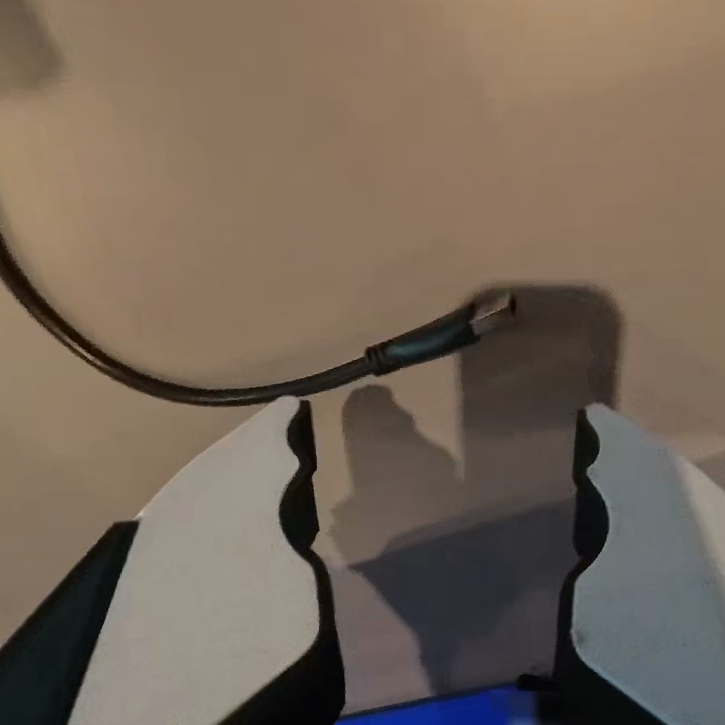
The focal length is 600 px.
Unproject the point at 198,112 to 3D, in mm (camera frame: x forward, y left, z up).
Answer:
(182, 41, 64)

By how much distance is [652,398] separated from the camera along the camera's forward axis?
175mm

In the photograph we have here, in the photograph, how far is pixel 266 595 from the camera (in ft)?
0.251

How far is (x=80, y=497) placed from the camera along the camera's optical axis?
25.5 centimetres

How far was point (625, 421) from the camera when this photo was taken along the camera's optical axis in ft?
0.356

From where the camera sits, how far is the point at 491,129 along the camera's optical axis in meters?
0.162

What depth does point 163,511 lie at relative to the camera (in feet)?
0.311

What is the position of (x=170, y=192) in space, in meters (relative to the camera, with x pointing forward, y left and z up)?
(0.193, 0.053, 0.046)

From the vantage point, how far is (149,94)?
0.184 metres

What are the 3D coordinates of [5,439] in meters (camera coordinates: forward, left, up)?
(0.251, 0.134, -0.034)

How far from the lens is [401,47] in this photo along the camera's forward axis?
6.35 inches

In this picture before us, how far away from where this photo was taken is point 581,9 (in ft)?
0.482
